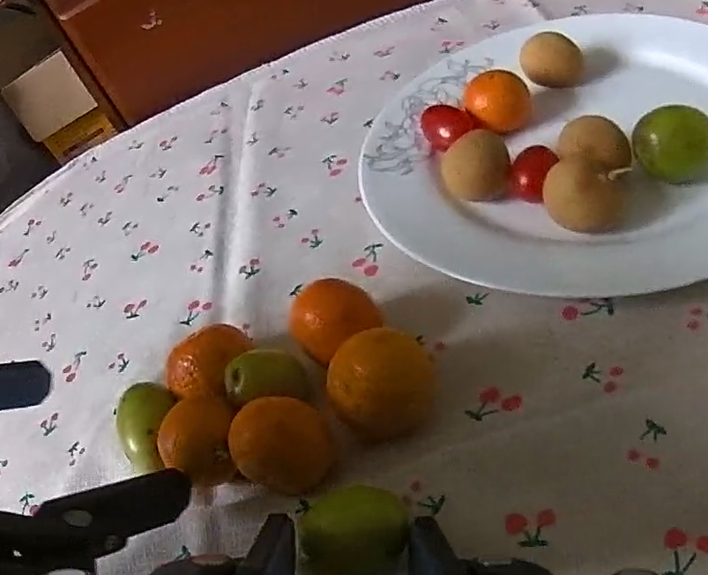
The range from the camera to the spot at pixel (274, 41) is 437 mm.
The distance from the camera to the spot at pixel (99, 326) comes out to 314 mm.
Along the camera's viewing axis, the spot at pixel (373, 100) is 360 mm out.
Of the spot at pixel (221, 250) and the spot at pixel (458, 244), the shallower in depth is the spot at pixel (458, 244).
Of the spot at pixel (367, 360) and the spot at pixel (79, 356), the more distant from the viewpoint is the spot at pixel (79, 356).
The vector from the spot at pixel (79, 356) to the spot at pixel (458, 244) has a length of 191 mm.
